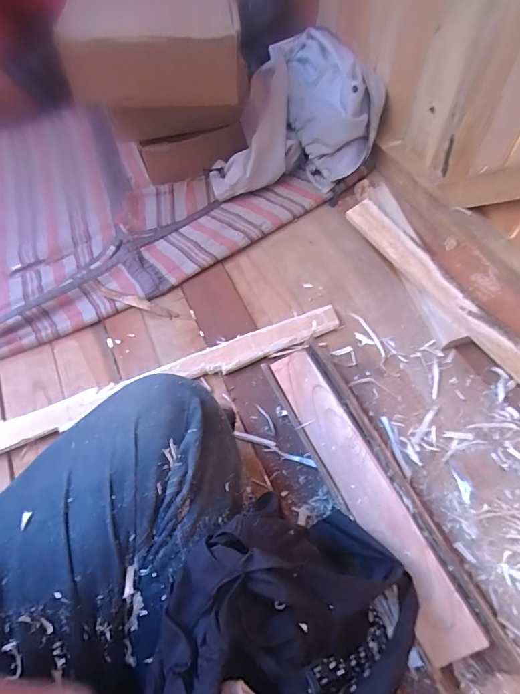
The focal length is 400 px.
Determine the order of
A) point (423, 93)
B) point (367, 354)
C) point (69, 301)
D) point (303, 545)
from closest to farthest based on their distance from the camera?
point (303, 545), point (367, 354), point (69, 301), point (423, 93)

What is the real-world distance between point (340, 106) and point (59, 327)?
682 millimetres

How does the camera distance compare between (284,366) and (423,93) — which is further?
(423,93)

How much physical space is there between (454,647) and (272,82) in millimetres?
926

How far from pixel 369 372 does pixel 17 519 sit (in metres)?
0.48

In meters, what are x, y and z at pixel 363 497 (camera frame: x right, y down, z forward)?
(0.125, 0.181, 0.483)

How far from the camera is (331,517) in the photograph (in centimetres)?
49.2

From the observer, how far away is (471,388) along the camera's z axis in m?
0.60

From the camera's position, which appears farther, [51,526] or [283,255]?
[283,255]

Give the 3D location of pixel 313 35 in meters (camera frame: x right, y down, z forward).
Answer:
(0.112, -0.658, 0.849)

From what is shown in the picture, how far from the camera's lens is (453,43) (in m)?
0.71

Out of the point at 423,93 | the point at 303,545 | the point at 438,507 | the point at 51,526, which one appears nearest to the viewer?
the point at 51,526

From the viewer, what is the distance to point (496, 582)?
479 mm

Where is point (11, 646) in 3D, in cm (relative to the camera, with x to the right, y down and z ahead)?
(-18.9, 22.7, 30.5)

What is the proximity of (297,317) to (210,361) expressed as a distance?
160 millimetres

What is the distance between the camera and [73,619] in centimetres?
31.6

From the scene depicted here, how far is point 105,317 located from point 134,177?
1.232ft

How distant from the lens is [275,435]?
0.58m

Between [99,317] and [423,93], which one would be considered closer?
[99,317]

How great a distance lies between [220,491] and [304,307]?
1.346 feet

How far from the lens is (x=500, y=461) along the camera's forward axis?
21.25 inches

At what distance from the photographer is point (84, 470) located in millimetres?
339

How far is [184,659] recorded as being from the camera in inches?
11.38
